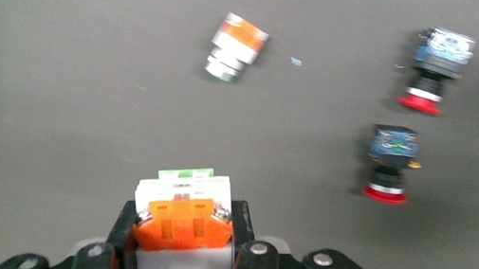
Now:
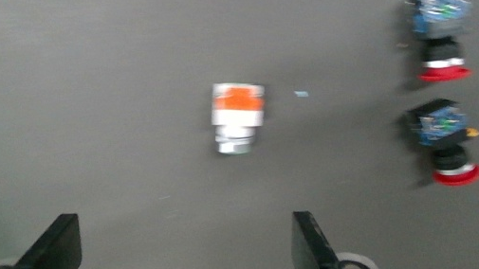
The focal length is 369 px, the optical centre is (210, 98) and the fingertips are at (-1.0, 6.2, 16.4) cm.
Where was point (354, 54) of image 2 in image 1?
[355, 52]
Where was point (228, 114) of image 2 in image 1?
[229, 39]
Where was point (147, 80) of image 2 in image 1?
out of view
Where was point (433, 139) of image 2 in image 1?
[380, 153]
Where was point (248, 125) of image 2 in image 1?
[240, 59]
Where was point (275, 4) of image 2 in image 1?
out of view
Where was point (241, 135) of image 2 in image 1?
[230, 65]
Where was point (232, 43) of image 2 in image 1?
out of view
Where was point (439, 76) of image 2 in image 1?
[413, 104]
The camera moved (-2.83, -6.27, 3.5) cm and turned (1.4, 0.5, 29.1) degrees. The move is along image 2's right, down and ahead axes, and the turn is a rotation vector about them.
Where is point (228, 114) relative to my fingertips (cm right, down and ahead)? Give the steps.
Match in image 1: (229, 39)
Lens distortion: small
With the camera's turn undone = (229, 39) rotated by (-1.4, -0.5, -29.1) degrees = (197, 47)
Shift in y = 47 - 114 = -67 px
Pixels from centre = 47 - 98 = -51 px
Depth = (focal length · move down - pixels from centre · move ahead) / shift = (369 · (-6.27) - (-51) · 3.5) / (-67) = (-2313.63 - (-178.5)) / (-67) = -2135.13 / (-67) = 31.9 cm
Right of the camera = (x - centre x) · depth / focal length = (228 - 210) · 31.9 / 369 = 1.6 cm
Down from the camera = (y - centre y) · depth / focal length = (114 - 98) · 31.9 / 369 = 1.4 cm
Offset = (right, down, depth) - fingertips = (1.6, 1.4, 31.9) - (-1.0, 6.2, 16.4) = (2.6, -4.8, 15.5) cm
Between the fingers? no
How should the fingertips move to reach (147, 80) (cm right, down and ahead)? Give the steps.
Match in image 1: out of view, so can't triangulate
Estimated depth ≈ 34.5 cm
Right of the camera = (x - centre x) · depth / focal length = (147 - 210) · 34.5 / 369 = -5.9 cm
Down from the camera = (y - centre y) · depth / focal length = (80 - 98) · 34.5 / 369 = -1.7 cm
Offset = (right, down, depth) - fingertips = (-5.9, -1.7, 34.5) - (-1.0, 6.2, 16.4) = (-4.9, -7.9, 18.1) cm
Between the fingers? no
